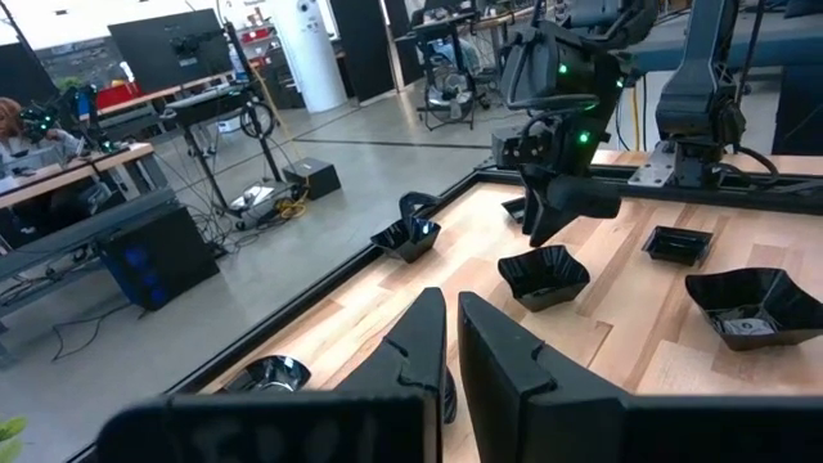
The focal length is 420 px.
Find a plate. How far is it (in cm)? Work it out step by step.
Location: (543, 275)
Opposite edges: (511, 288), (582, 264)
Apparent size = √((582 - 511)² + (288 - 264)²) = 75 px
True size ≈ 8.5 cm
Distance from the camera = focal length × true size / apparent size = 420 × 8.5 / 75 = 47.6 cm
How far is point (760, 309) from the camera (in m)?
0.383
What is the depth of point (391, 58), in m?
5.626
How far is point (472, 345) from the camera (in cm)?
8.6
